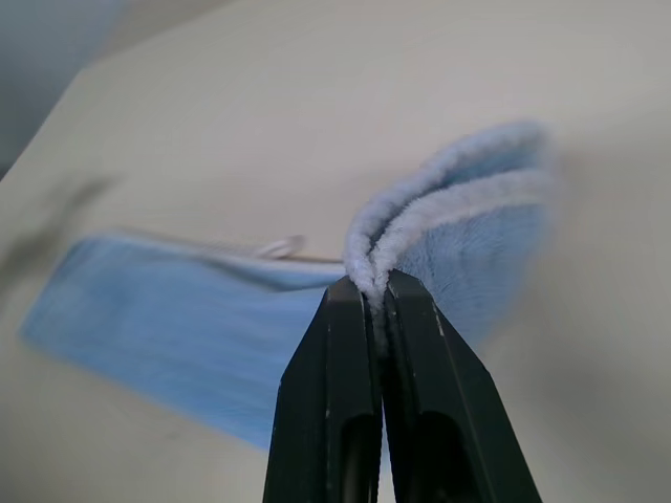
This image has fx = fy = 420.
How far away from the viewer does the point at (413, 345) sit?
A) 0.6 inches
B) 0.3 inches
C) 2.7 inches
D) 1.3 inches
C) 2.7 inches

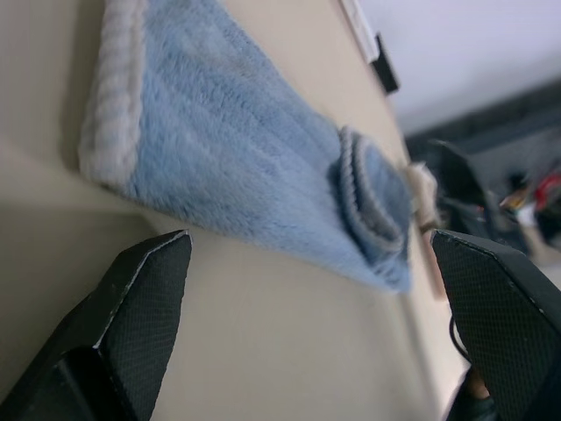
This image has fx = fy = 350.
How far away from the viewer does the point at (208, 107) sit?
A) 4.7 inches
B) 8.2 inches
A) 4.7 inches

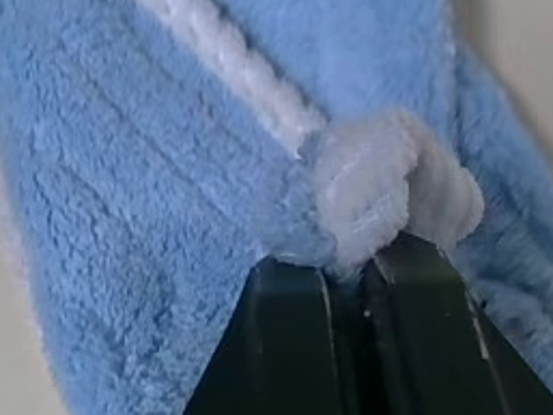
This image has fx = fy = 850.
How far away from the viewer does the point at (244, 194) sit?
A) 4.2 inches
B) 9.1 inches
A) 4.2 inches

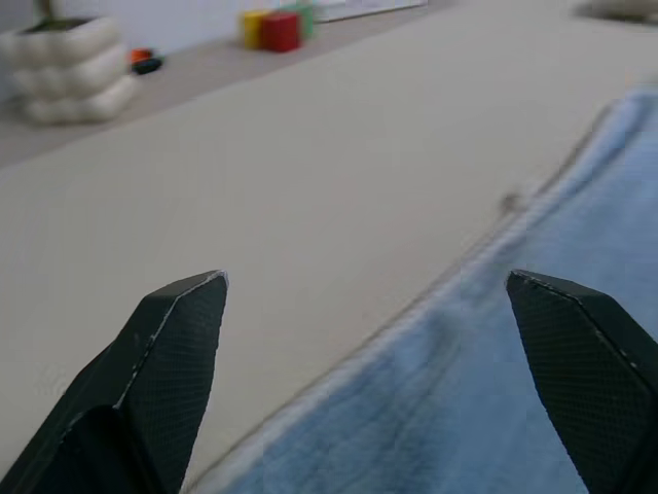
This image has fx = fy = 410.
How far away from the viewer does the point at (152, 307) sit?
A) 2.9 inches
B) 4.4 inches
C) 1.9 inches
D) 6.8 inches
A) 2.9 inches

